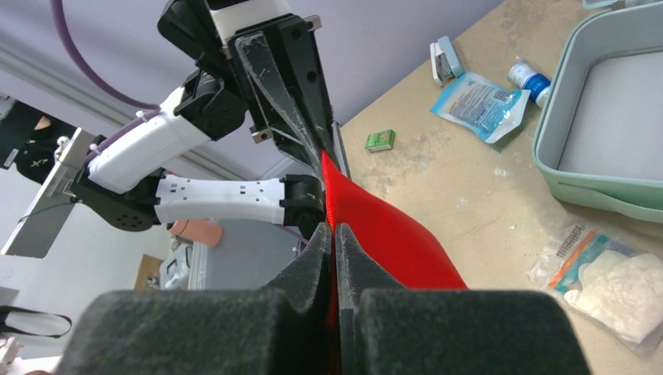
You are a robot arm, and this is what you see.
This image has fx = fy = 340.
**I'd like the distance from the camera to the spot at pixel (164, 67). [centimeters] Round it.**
66 centimeters

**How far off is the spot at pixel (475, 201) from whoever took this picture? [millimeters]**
500 millimeters

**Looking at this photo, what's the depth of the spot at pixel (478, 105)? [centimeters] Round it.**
54 centimeters

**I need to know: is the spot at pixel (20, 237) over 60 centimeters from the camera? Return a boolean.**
True

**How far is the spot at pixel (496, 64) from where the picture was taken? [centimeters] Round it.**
58 centimeters

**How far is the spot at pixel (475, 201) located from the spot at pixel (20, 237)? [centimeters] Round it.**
115 centimeters

